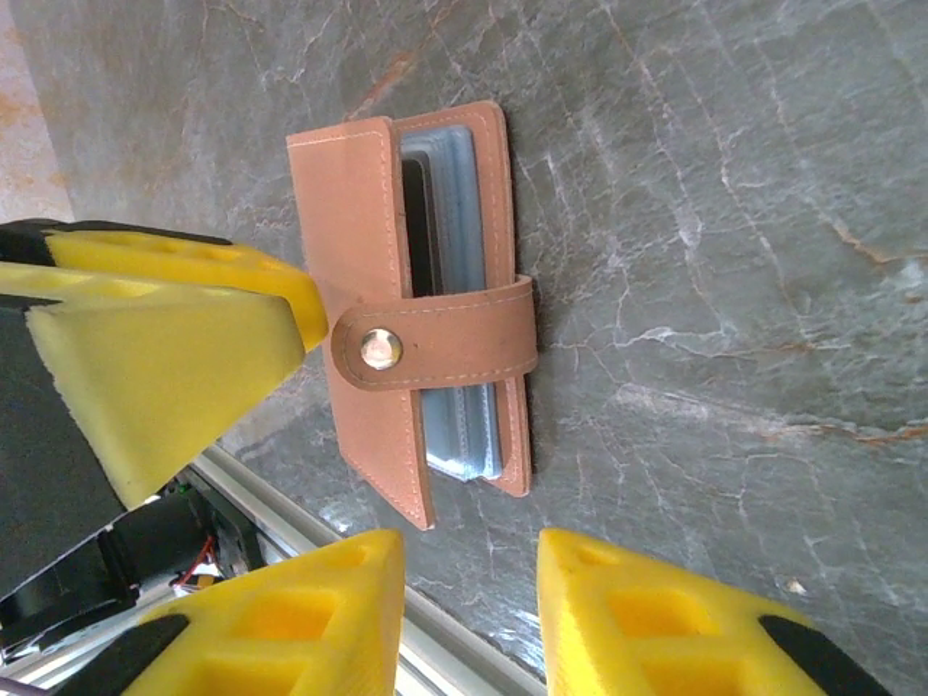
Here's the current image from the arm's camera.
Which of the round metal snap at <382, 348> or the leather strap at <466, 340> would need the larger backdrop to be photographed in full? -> the leather strap
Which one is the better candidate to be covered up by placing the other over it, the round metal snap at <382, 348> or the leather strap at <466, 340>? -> the round metal snap
